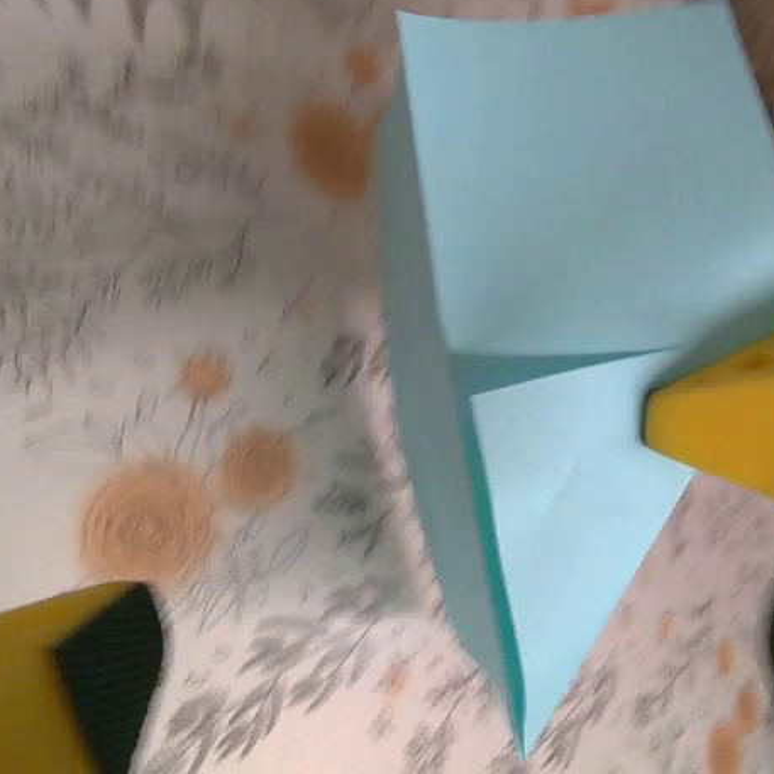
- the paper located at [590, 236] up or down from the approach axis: up
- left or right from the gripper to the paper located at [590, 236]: right
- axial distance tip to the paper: 9.7 centimeters
